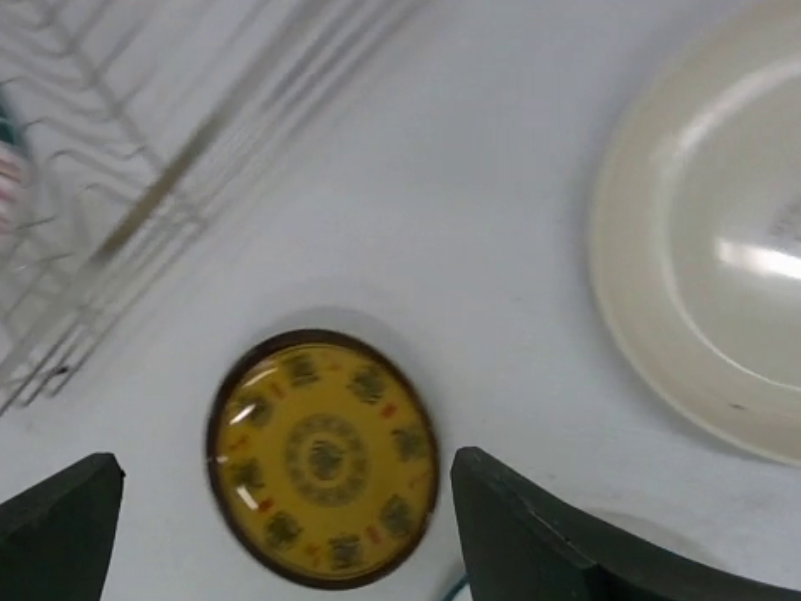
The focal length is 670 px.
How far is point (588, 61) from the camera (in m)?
0.328
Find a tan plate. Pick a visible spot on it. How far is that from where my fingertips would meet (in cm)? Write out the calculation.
Where the fingertips would meet: at (285, 463), depth: about 14.9 cm
Tan plate: at (323, 447), depth: about 39.3 cm
Forward = object depth - fingertip depth = 39.3 - 14.9 = 24.4 cm
Right of the fingertips: about 1.4 cm
Down from the fingertips: about 2.2 cm
Distance = sqrt(forward^2 + right^2 + down^2) = sqrt(24.4^2 + 1.4^2 + 2.2^2) = 24.5 cm
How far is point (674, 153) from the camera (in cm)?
31.4
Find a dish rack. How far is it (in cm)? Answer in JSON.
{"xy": [160, 82], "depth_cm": 43.1}
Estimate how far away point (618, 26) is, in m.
0.322
